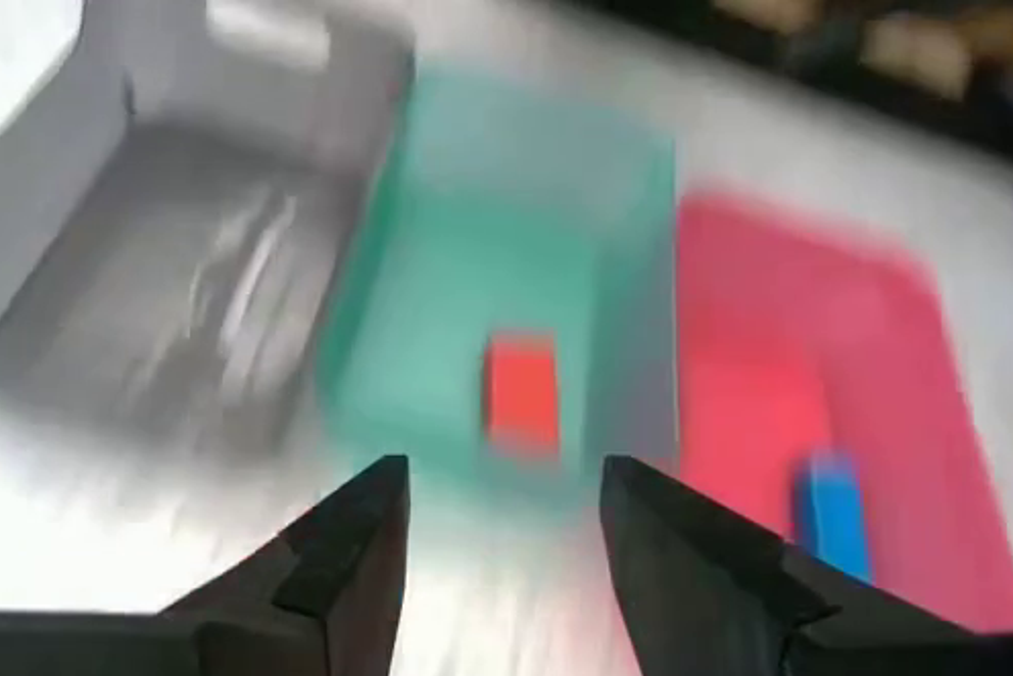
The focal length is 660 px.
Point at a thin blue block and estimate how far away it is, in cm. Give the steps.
Location: (830, 503)
Edge pixels: (797, 526), (863, 517)
Size in pixels = sqrt((863 - 797)^2 + (526 - 517)^2) = 67 px
Real size: about 2.9 cm
Depth = focal length * real size / size in pixels = 660 * 2.9 / 67 = 28.6 cm
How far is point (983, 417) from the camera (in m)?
0.355
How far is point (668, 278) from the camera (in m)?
0.260
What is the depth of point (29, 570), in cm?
22.4
